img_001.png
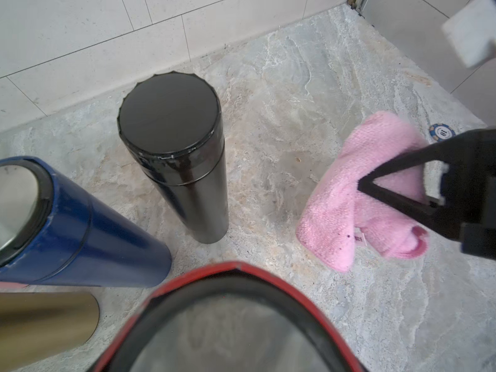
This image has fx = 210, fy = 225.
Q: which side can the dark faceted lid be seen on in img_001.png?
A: left
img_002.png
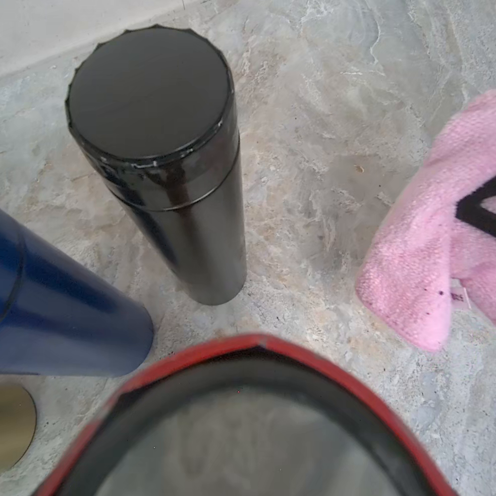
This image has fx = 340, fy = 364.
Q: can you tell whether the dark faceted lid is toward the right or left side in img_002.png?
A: left
